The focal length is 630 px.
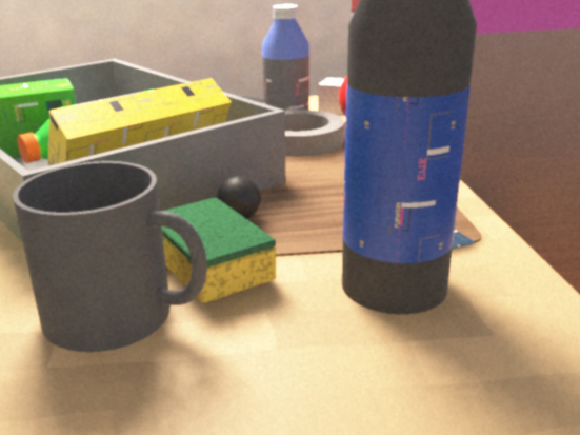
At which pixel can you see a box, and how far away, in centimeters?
(16, 110), 71.1 centimeters

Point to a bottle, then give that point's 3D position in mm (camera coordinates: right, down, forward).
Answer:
(285, 62), at (-6, -192, 789)

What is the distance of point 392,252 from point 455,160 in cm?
7.0

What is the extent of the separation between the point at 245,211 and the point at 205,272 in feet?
0.528

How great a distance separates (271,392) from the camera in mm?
366

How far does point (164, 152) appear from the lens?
548mm

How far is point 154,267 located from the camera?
1.334ft

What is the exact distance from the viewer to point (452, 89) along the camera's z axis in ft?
1.243

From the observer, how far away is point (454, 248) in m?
0.518

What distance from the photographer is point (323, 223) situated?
563 millimetres

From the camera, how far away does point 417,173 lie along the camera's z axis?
39.5 cm

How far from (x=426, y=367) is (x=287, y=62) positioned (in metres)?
0.498

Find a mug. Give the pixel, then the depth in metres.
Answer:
(101, 254), 0.374 metres

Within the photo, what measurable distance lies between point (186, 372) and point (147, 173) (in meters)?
0.134

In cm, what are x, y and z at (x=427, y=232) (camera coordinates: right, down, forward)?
(8.8, 1.0, 41.4)

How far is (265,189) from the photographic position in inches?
25.11

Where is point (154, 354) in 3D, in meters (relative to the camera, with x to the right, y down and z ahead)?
(-0.086, 0.087, 0.398)
